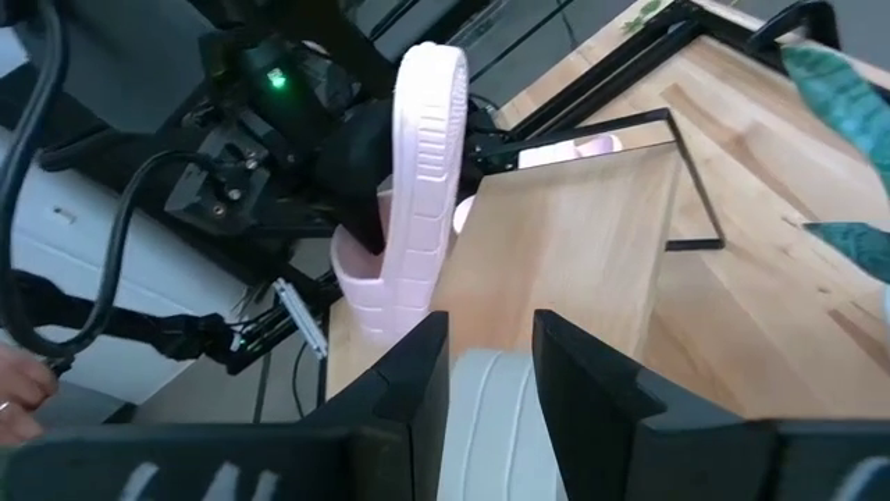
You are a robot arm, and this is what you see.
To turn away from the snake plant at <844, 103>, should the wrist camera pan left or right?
left
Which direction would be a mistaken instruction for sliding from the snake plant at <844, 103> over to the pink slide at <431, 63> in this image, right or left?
right
